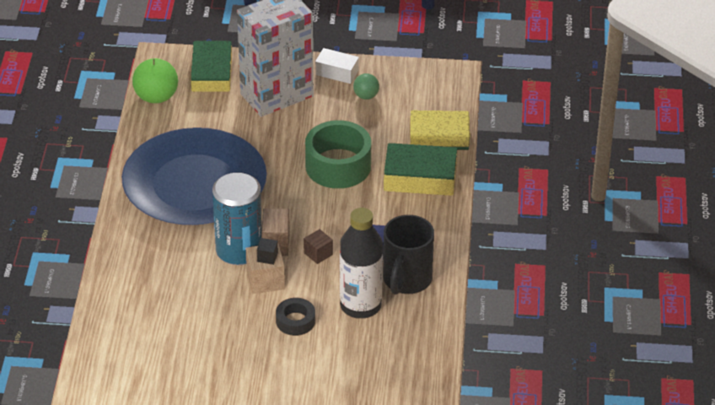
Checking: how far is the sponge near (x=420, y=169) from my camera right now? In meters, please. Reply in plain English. The camera is 3.24 m from the sponge near (x=420, y=169).
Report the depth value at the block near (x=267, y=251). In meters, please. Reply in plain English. That's 3.07 m.
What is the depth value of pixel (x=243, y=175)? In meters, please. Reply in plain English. The depth is 3.10 m.
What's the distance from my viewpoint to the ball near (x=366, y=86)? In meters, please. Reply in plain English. Estimated at 3.38 m.
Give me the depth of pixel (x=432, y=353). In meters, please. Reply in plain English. Somewhere near 3.03 m.
